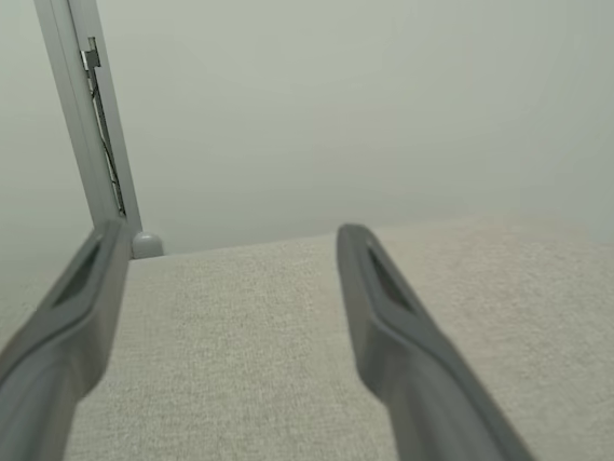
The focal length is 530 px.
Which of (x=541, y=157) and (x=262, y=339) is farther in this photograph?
(x=541, y=157)

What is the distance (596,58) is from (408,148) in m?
0.24

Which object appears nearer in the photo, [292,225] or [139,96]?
[139,96]

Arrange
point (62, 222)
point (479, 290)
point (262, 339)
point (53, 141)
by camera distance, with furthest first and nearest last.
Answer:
point (62, 222), point (53, 141), point (479, 290), point (262, 339)

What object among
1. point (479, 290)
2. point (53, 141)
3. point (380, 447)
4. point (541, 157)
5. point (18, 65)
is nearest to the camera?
point (380, 447)

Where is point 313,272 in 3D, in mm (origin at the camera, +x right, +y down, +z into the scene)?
(3, 29, 375)

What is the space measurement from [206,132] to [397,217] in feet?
0.93

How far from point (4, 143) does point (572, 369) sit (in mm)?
617

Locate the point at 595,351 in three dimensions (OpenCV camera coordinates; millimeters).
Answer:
(148, 62, 292)

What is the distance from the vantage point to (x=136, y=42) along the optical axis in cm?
57.2

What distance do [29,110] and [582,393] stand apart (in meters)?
0.60

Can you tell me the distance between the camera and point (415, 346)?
79mm

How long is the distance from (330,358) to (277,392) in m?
0.04

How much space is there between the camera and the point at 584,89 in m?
0.69

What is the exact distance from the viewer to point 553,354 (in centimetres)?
29.1

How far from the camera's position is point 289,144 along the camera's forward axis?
661 millimetres

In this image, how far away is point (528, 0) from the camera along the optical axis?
2.039 ft

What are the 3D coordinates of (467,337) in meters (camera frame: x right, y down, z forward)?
(0.087, 0.058, 0.304)

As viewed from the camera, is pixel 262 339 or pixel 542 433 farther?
pixel 262 339

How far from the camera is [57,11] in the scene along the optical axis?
1.789 feet

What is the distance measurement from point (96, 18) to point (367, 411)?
1.672ft

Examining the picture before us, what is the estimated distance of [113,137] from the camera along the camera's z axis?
0.62m

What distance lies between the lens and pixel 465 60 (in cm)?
64.6
